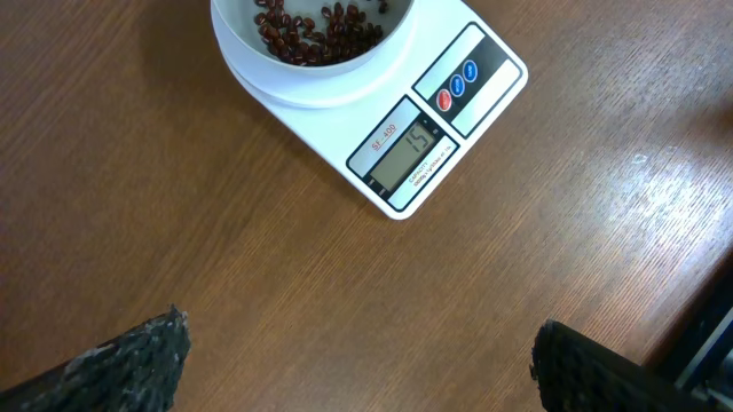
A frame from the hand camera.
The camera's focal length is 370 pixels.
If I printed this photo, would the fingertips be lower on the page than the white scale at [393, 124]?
Yes.

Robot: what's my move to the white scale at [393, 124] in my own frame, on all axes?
0.8 in right, 0.3 in up and 7.8 in forward to reach the white scale at [393, 124].

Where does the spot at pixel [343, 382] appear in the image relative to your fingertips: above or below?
In the image, the spot at pixel [343, 382] is below the fingertips.

